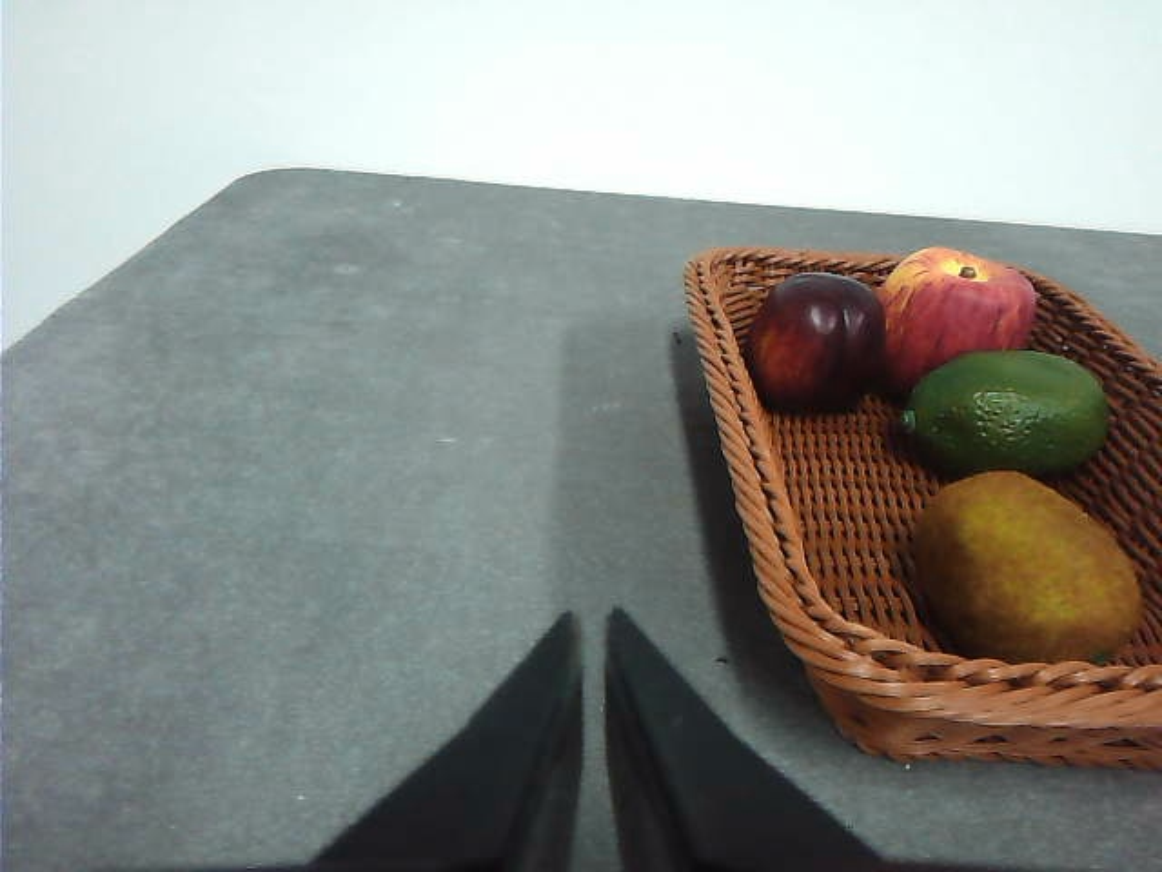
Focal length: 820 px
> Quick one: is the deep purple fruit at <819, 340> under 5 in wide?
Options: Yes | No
Yes
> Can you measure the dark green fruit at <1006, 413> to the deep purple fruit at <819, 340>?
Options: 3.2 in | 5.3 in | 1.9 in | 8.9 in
3.2 in
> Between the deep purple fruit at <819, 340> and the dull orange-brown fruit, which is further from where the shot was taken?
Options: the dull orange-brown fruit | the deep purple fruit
the deep purple fruit
